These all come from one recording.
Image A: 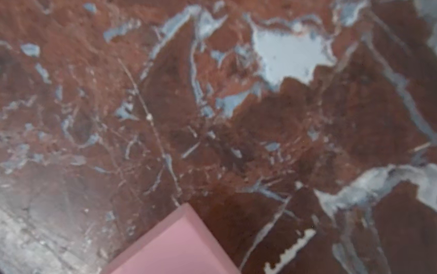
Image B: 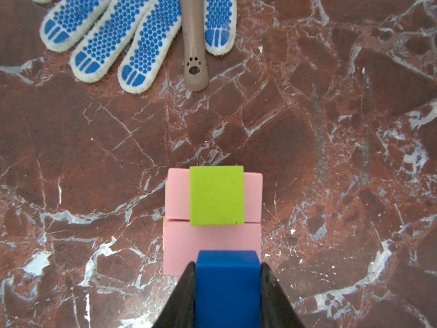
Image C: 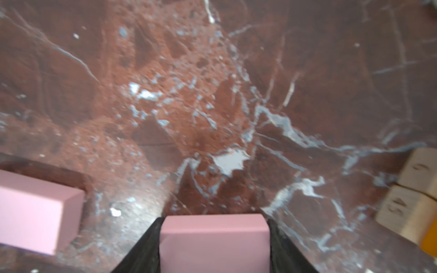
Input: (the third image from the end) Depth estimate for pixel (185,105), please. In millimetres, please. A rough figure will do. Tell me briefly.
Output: Pixel (185,105) is at a depth of 93 millimetres.
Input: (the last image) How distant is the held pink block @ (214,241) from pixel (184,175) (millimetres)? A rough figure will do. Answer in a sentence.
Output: The real-world distance between pixel (184,175) and the held pink block @ (214,241) is approximately 38 millimetres.
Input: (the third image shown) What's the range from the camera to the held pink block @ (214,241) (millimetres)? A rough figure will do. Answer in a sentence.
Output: The camera is separated from the held pink block @ (214,241) by 80 millimetres.
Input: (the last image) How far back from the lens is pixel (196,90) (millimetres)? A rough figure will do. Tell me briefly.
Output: The depth of pixel (196,90) is 93 millimetres.
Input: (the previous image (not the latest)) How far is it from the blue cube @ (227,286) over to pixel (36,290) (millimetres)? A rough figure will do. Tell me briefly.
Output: Straight-line distance, the blue cube @ (227,286) to pixel (36,290): 166 millimetres.
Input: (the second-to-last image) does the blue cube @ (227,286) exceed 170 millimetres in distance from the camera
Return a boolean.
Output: False
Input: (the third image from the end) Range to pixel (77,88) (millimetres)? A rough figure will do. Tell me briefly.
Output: Pixel (77,88) appears at a camera distance of 92 millimetres.
